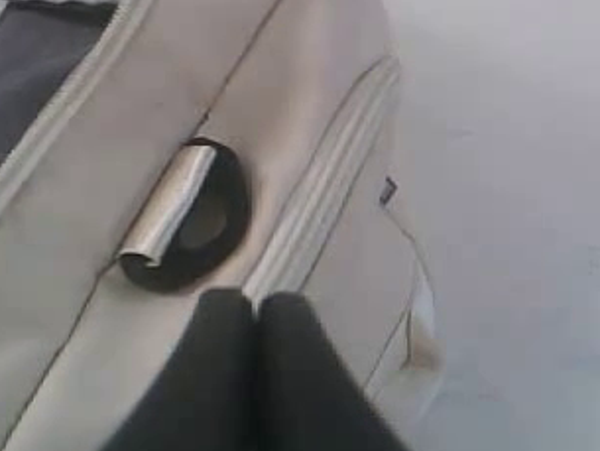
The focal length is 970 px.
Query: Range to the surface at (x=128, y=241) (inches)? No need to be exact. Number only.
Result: 11
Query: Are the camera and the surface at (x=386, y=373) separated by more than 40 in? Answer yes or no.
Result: No
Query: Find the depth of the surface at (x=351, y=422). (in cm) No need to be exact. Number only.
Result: 9
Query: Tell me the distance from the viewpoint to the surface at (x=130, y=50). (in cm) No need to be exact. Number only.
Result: 28
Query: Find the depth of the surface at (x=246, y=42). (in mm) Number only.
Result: 307
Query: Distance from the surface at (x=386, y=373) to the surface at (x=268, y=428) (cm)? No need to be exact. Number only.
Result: 34
